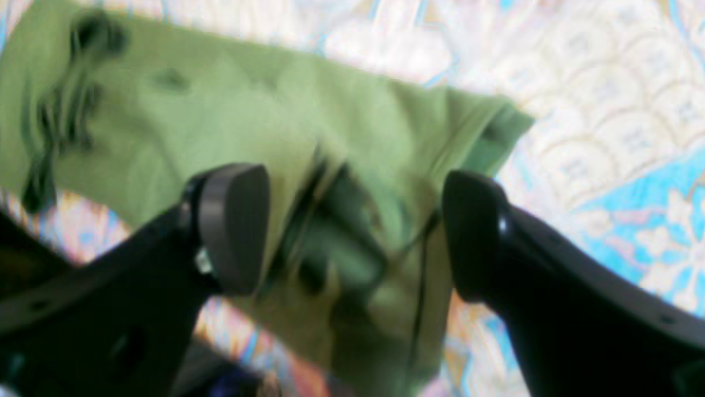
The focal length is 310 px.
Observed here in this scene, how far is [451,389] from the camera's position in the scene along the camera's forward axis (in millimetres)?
168

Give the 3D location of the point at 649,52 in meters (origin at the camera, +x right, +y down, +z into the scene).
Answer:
(0.147, -0.072, 0.154)

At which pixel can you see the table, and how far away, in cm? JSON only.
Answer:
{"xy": [613, 137], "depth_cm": 15.6}

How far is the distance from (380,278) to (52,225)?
1.002 ft

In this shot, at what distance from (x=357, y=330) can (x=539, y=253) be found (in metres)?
0.139

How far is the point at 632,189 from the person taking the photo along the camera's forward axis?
152 millimetres

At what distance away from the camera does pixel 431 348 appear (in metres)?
0.172

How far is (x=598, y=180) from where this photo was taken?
0.157m

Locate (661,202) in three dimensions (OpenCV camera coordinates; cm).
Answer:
(14.7, 0.2, 14.9)

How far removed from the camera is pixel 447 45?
0.605ft

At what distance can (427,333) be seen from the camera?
0.565ft

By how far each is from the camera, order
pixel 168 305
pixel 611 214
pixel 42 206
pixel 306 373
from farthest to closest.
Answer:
pixel 42 206, pixel 306 373, pixel 611 214, pixel 168 305

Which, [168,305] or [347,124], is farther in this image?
[347,124]

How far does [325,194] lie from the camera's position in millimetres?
188

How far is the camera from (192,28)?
0.244m

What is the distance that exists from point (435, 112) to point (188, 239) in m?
0.141

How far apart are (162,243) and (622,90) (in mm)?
208
